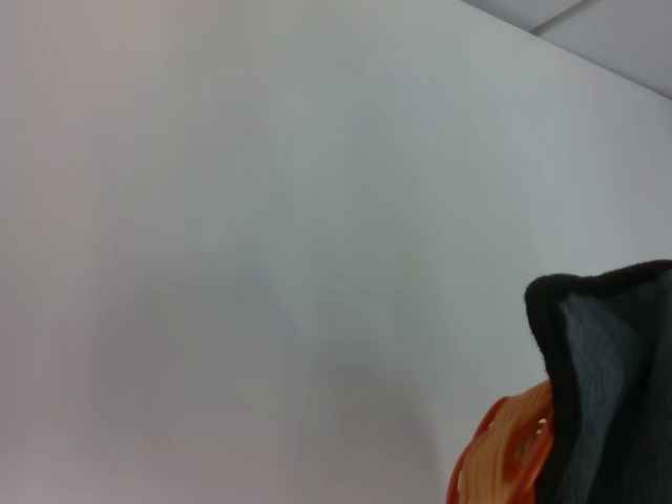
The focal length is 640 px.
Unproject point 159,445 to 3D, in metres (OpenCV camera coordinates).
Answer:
(-0.067, 0.071, 0.247)

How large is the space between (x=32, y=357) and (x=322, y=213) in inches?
5.65

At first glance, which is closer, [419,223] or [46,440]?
[46,440]

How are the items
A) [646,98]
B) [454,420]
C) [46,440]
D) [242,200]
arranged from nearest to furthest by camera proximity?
1. [46,440]
2. [242,200]
3. [454,420]
4. [646,98]

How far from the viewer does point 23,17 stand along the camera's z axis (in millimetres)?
248

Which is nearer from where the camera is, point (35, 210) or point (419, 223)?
point (35, 210)

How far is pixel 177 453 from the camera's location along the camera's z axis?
0.823 feet

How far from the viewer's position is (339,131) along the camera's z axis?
0.329m

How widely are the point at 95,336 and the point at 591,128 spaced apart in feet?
1.254

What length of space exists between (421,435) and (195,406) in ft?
0.406

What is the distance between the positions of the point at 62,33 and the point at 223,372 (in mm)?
149

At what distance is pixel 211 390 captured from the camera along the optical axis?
263mm

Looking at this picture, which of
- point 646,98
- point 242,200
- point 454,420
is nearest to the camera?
point 242,200

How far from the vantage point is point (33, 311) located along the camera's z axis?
23.0cm

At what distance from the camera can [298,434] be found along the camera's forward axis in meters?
0.283

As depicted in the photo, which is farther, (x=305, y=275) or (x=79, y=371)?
(x=305, y=275)

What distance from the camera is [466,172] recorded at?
384 mm

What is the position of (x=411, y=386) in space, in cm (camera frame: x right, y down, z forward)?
(3.9, 6.5, 32.7)

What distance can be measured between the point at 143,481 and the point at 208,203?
114mm

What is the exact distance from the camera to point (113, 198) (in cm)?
25.4

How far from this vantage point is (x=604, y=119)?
1.598ft

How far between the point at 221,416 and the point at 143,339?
45 millimetres

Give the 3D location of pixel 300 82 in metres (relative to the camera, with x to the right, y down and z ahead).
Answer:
(-0.017, -0.088, 0.319)
